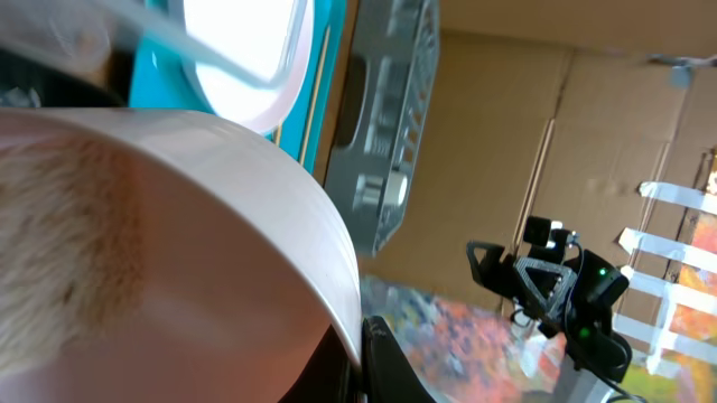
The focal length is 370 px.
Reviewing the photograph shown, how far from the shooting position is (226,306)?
5.43 inches

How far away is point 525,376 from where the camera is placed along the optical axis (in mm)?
1123

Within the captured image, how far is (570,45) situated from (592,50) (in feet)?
0.216

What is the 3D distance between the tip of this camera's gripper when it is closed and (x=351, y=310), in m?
0.023

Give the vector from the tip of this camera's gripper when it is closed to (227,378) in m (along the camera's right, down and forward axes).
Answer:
(-0.047, 0.031, 0.037)

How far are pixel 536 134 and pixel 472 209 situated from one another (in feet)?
0.920

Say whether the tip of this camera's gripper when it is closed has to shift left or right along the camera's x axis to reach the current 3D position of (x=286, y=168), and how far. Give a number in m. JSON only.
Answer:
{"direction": "left", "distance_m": 0.018}

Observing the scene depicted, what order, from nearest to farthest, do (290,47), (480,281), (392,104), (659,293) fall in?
(290,47) → (480,281) → (392,104) → (659,293)

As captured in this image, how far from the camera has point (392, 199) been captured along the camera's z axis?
2.072 ft

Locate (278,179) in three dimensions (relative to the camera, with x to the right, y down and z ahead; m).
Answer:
(-0.019, -0.005, 0.084)

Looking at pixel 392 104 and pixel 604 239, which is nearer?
pixel 392 104

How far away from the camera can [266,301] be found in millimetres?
136

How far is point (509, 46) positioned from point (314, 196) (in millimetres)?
1145

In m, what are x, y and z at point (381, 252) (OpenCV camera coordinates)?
(0.069, 0.155, 1.139)

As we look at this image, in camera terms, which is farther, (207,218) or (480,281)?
(480,281)

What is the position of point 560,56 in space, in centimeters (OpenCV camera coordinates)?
(57.2, -41.6, 102.4)

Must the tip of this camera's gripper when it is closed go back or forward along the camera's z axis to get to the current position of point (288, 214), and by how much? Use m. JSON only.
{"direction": "back", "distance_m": 0.020}

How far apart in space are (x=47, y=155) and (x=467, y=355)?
1243mm

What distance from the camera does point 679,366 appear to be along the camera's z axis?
39.48 inches

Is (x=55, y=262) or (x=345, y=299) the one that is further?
(x=55, y=262)

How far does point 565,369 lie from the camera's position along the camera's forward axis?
536mm

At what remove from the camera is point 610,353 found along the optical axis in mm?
484

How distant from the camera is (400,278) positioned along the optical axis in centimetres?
113.1

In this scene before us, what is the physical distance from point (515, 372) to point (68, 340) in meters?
1.263

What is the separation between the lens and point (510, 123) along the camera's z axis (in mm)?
1054

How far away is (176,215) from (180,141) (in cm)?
6.1

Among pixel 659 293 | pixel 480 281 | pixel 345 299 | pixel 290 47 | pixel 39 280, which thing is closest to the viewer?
pixel 345 299
